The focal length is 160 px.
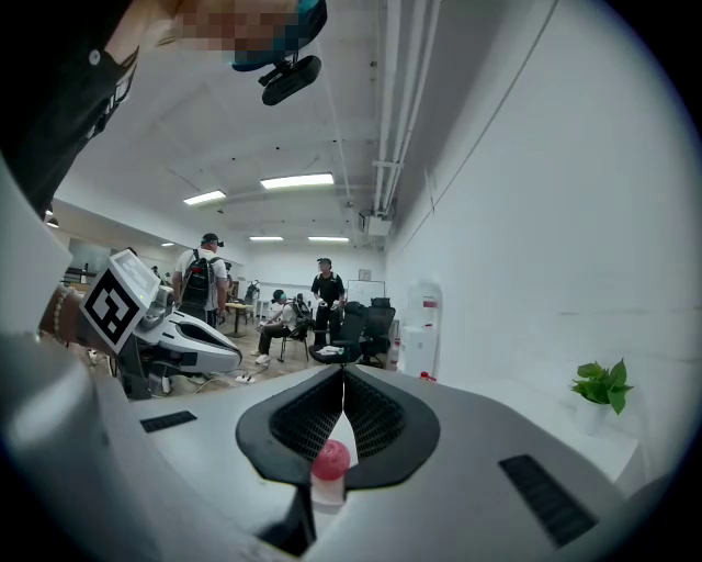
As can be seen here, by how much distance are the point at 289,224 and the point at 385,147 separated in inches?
157.93

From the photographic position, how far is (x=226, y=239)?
454.2 cm

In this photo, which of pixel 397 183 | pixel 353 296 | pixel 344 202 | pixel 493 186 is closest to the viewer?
pixel 493 186

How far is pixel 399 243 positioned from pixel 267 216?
376.2 cm

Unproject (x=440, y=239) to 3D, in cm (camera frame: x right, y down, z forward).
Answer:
(88.7, -40.1, 147.8)

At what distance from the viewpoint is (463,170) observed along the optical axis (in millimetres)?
996

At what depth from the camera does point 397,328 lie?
2993mm

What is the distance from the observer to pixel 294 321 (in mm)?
2537

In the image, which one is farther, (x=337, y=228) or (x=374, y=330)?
(x=337, y=228)

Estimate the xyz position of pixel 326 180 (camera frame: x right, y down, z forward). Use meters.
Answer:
(-0.348, -1.482, 2.214)

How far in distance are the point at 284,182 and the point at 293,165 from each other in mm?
768

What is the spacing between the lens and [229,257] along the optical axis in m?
4.64

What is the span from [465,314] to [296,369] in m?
2.27

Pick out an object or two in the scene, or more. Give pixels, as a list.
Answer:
- apple [330,458]

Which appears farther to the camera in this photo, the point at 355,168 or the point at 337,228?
the point at 337,228

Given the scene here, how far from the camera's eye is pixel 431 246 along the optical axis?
170.9 centimetres

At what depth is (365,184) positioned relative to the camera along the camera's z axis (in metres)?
3.09

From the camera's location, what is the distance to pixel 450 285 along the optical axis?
1265 mm
